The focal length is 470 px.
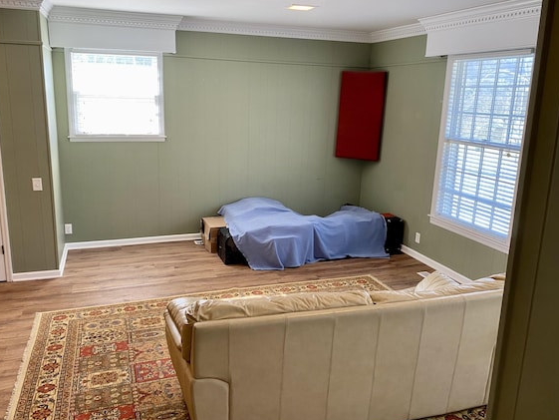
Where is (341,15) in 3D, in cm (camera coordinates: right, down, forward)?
(65, -206, 494)

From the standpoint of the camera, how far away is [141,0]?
4394 mm

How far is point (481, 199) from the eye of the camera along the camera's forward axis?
4.60m

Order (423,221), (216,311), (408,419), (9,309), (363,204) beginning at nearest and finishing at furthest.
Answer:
(216,311) < (408,419) < (9,309) < (423,221) < (363,204)

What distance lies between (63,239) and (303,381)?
13.3 feet

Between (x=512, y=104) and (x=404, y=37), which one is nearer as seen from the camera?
(x=512, y=104)

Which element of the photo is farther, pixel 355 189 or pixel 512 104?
pixel 355 189

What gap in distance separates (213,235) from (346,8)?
2900 millimetres

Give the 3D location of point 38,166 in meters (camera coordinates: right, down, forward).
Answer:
(-2.34, -0.43, 4.51)

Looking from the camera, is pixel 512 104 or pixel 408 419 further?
pixel 512 104

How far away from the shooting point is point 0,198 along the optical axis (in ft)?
14.6

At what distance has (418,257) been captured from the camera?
5622 millimetres

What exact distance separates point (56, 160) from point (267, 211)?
2451mm

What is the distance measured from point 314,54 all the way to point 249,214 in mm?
2335

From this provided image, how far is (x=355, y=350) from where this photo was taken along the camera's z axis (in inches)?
94.1

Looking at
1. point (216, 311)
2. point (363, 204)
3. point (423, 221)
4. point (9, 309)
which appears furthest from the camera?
point (363, 204)

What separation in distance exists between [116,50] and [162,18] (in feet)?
2.16

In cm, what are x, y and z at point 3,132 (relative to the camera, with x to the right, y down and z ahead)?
(-258, -73, 434)

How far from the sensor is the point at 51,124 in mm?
4761

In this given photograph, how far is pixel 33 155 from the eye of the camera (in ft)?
14.7

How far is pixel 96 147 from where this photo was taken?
18.1 ft

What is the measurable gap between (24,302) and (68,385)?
4.96 ft

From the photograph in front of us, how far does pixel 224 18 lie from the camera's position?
210 inches
